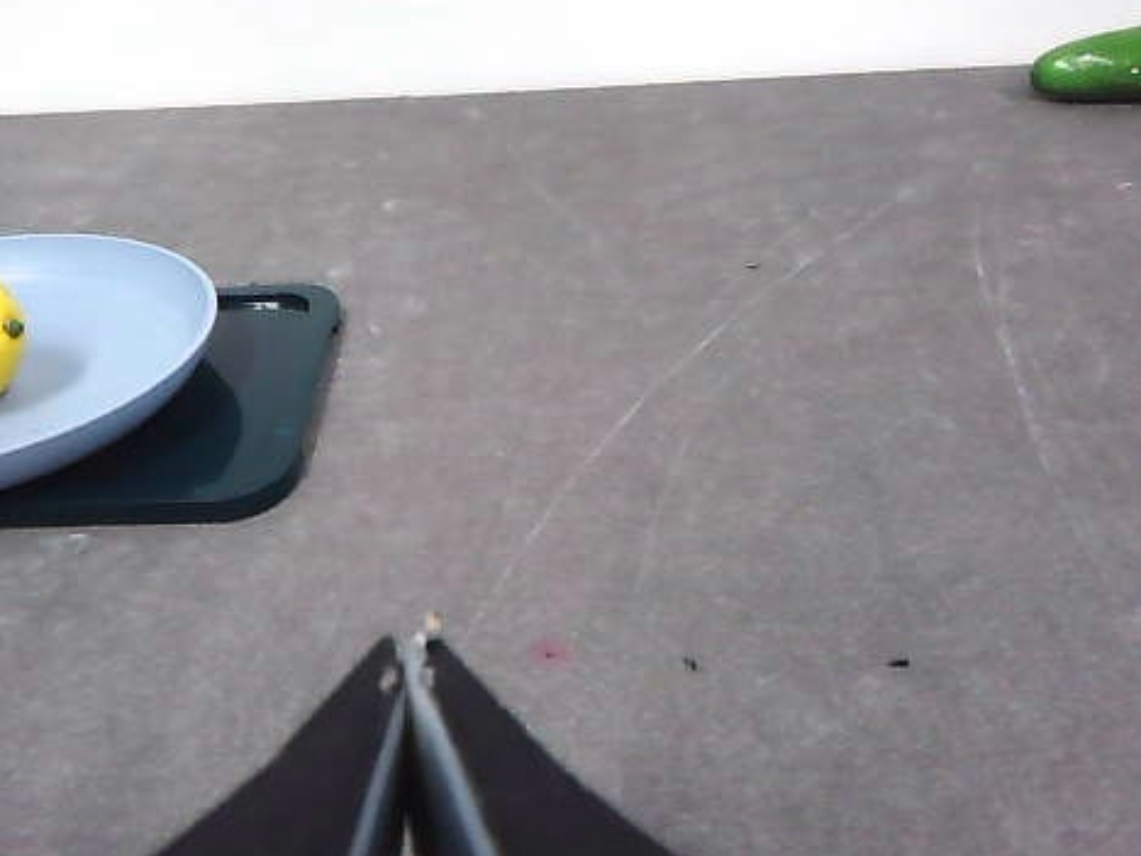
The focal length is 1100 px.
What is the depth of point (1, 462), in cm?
34.9
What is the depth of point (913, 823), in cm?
24.8
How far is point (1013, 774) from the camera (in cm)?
25.7
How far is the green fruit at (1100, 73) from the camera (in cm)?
61.1
